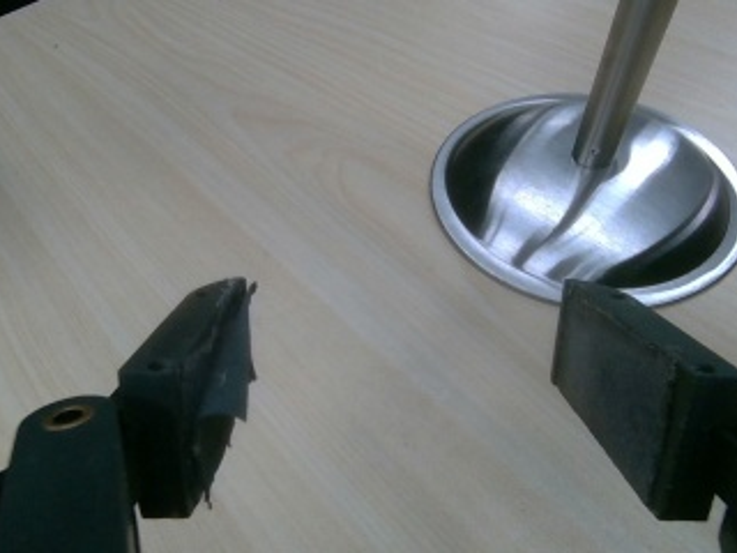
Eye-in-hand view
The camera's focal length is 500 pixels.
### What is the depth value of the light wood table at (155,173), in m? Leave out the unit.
0.282

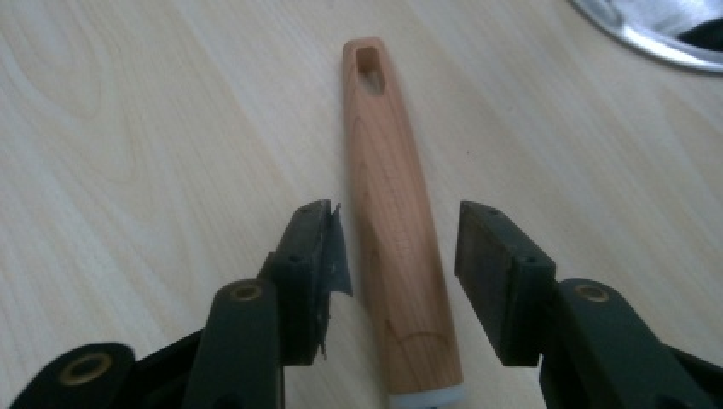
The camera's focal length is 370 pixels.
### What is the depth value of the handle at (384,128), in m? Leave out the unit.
0.126

